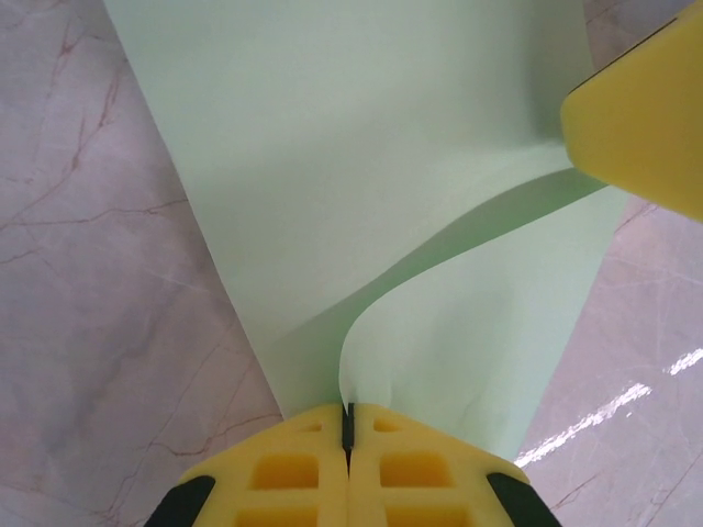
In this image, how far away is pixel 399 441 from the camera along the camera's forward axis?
0.072 metres

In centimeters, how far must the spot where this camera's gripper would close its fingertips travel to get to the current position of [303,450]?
2.4

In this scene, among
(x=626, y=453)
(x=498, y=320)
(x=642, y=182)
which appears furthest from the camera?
(x=626, y=453)

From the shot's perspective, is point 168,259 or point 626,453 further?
point 626,453

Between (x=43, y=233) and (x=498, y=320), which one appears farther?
(x=498, y=320)

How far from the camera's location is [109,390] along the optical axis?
0.080 metres

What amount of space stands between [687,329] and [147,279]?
0.467 feet

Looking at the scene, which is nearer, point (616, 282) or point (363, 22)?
point (363, 22)

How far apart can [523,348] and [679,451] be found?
7.2 centimetres

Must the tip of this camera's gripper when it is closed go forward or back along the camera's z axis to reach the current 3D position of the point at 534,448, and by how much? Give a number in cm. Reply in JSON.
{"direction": "forward", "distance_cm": 1.9}

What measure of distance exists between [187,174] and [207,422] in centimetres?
4.9

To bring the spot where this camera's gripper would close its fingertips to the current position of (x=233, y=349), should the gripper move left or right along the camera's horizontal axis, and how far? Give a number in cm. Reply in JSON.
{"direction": "left", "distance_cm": 2.3}

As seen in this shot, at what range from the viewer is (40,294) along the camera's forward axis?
0.244 feet

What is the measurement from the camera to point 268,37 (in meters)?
0.078

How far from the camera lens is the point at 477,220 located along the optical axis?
0.314 ft

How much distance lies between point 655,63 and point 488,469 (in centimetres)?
6.4

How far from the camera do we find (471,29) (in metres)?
0.089

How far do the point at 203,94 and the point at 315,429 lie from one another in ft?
0.208

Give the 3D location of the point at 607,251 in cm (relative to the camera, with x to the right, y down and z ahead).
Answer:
(6.8, -0.3, 11.0)

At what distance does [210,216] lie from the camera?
0.264 feet

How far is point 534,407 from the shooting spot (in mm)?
110

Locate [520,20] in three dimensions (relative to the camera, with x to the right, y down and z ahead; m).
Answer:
(0.038, -0.053, 0.092)

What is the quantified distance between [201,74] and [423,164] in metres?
0.046

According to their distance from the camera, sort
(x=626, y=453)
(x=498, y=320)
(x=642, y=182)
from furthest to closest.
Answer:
1. (x=626, y=453)
2. (x=498, y=320)
3. (x=642, y=182)

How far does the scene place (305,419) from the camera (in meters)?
0.081

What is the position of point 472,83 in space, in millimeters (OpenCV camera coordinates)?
(27, -38, 91)

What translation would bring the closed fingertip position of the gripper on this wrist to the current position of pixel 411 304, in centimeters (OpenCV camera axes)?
(1.3, -2.7, 0.1)
